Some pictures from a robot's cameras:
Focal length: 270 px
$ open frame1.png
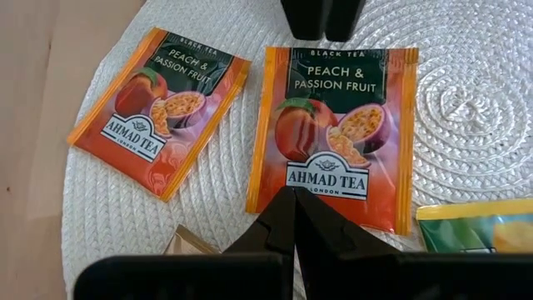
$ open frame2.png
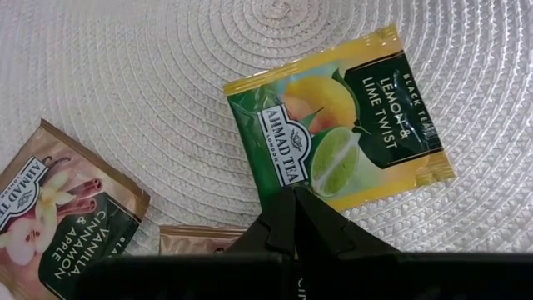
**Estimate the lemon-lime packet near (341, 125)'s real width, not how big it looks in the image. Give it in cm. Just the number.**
7.1

